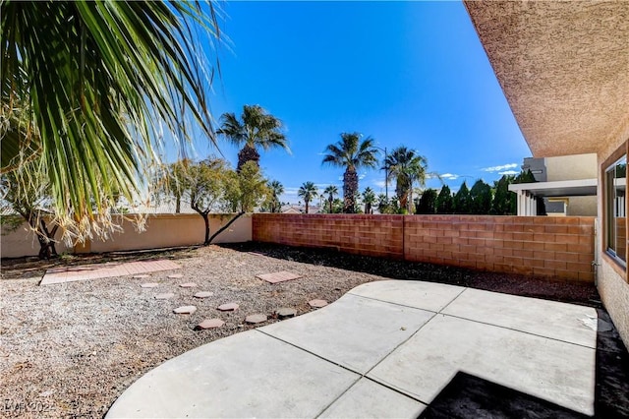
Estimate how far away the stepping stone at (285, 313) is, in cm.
402.3
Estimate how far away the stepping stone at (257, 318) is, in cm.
380.2
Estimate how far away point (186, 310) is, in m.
4.121
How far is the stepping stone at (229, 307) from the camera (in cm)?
421.9
